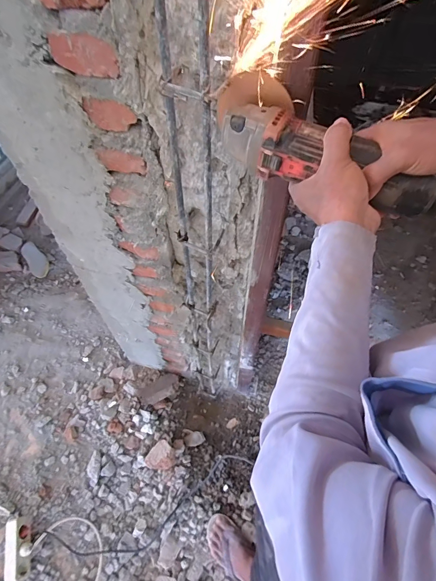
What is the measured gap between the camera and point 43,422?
48.00 inches

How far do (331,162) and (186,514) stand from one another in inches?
44.22

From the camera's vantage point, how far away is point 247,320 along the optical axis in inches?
32.53

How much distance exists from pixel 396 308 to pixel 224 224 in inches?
49.34

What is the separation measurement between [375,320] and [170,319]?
1.012m

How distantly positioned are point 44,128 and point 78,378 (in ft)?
3.434

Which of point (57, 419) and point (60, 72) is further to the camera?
point (57, 419)

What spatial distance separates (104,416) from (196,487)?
413 millimetres

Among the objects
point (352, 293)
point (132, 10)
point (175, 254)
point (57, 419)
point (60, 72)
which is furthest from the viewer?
point (57, 419)

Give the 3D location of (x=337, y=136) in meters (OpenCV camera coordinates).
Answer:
(0.119, -0.153, 0.327)

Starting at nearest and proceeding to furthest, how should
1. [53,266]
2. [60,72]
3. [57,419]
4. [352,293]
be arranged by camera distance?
[352,293]
[60,72]
[57,419]
[53,266]

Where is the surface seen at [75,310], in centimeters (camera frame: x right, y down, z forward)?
(-64.4, 9.0, 149.4)

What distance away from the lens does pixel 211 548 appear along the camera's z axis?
0.993m

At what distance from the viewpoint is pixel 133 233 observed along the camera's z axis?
67.0 cm

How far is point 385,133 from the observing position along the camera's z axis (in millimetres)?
334

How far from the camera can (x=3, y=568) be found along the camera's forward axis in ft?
3.204

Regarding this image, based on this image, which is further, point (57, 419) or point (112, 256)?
point (57, 419)

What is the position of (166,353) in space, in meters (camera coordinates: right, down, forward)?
(-0.179, 0.217, 1.145)

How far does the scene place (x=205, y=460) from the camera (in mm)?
1128

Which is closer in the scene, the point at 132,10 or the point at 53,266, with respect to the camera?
the point at 132,10

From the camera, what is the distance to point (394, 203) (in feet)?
1.131

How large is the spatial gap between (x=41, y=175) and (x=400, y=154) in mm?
574

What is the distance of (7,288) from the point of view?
1550 millimetres
